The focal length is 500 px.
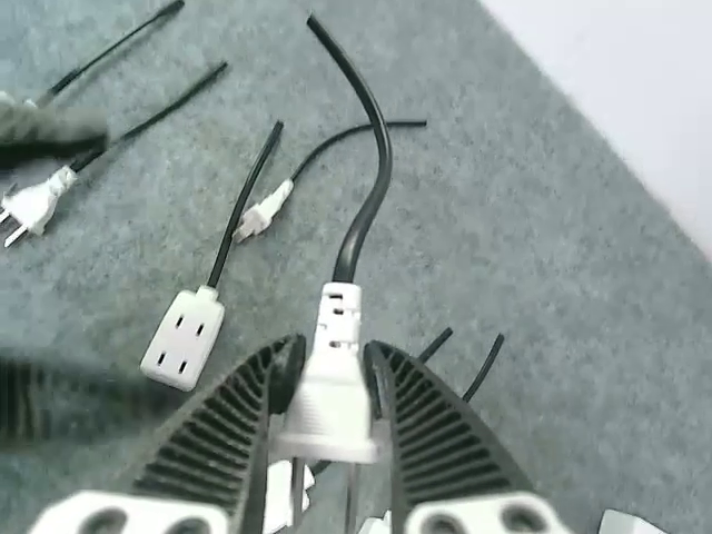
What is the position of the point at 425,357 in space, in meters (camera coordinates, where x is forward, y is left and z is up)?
(0.316, -0.037, -0.057)

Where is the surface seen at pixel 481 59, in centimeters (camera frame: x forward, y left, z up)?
(41.7, -9.5, 17.2)

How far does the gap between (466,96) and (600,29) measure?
0.11 meters

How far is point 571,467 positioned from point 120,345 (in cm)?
28.4

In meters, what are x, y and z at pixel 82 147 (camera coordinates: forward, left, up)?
(0.142, 0.080, 0.034)

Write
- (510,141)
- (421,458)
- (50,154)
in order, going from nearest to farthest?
(421,458), (50,154), (510,141)

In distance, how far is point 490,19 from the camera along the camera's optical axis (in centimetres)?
43.5

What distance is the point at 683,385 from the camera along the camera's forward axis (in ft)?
1.19

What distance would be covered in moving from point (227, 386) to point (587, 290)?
0.33 m

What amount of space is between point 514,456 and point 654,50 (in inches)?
11.84

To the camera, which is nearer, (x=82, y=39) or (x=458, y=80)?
(x=82, y=39)

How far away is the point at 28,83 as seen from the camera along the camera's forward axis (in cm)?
31.6

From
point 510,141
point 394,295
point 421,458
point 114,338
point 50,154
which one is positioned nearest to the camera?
point 421,458

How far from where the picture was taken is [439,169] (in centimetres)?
36.9

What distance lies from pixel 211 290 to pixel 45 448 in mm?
116

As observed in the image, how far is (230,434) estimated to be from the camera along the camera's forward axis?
0.09 m

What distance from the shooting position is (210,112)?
33.9cm

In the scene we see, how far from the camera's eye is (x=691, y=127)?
374mm

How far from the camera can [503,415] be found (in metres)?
0.32

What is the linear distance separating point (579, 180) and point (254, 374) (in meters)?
0.37

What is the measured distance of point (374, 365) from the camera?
0.12 meters

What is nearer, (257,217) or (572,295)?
(257,217)

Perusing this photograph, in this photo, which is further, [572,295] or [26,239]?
[572,295]
